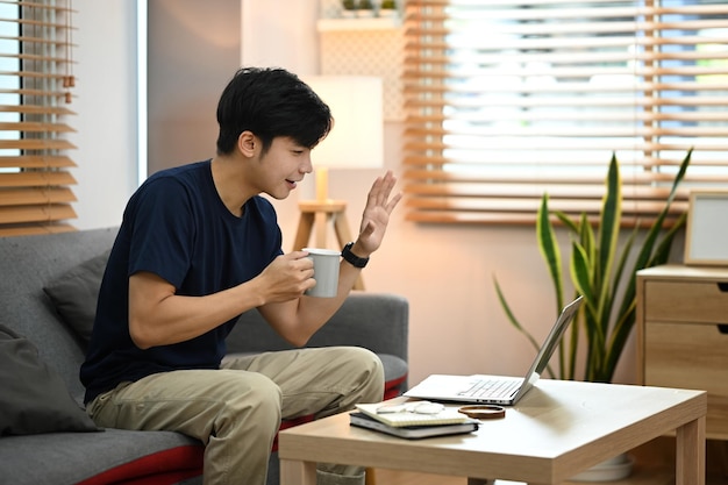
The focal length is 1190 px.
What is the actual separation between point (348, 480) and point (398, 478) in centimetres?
126

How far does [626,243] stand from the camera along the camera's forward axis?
14.3 feet

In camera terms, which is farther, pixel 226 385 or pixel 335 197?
pixel 335 197

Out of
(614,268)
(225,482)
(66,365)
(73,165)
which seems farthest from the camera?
(614,268)

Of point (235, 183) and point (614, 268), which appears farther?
point (614, 268)

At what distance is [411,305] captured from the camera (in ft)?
15.5

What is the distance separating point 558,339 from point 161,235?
0.89m

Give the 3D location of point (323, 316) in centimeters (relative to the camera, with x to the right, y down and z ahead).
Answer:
(-10, 18, 289)

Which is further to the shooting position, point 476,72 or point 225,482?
point 476,72

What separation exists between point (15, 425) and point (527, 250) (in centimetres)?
255

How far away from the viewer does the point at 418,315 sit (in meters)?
4.73

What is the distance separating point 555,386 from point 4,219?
1.69 metres

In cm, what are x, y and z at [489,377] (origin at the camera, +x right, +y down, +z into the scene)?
(29, 31, 274)

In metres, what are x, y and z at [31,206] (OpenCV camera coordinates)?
(-1.00, -0.11, 3.58)

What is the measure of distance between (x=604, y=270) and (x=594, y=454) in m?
2.09

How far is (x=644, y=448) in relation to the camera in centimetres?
417

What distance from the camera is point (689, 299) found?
3.75 meters

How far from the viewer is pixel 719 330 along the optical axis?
12.3ft

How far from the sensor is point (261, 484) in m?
2.45

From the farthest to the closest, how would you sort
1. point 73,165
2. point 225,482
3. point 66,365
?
point 73,165
point 66,365
point 225,482

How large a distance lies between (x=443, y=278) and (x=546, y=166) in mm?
590

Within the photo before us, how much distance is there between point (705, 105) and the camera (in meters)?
4.24

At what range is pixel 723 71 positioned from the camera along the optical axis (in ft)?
13.9
